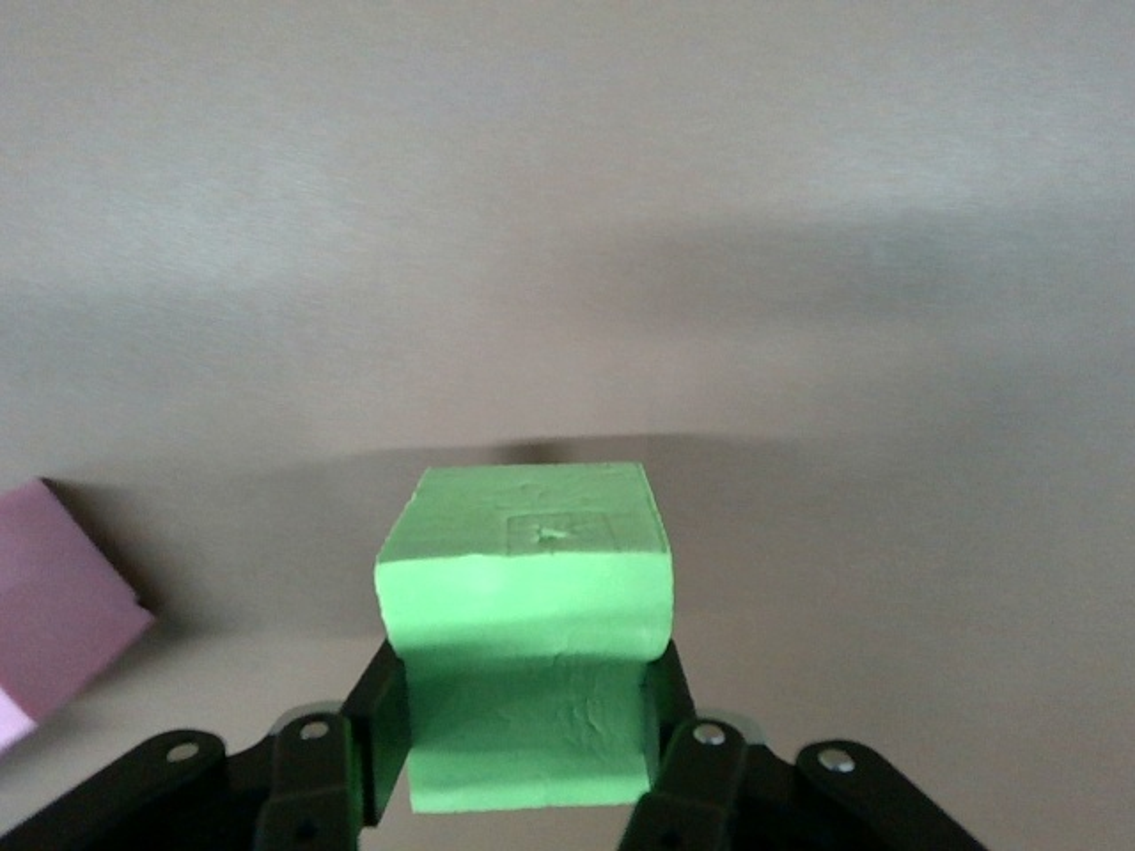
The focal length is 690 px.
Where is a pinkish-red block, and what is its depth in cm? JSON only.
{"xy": [73, 616], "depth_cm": 21.8}
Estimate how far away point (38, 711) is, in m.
0.193
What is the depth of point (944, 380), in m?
0.228
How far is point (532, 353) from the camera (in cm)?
22.5
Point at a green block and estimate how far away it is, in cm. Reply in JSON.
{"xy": [525, 580], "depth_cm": 13.3}
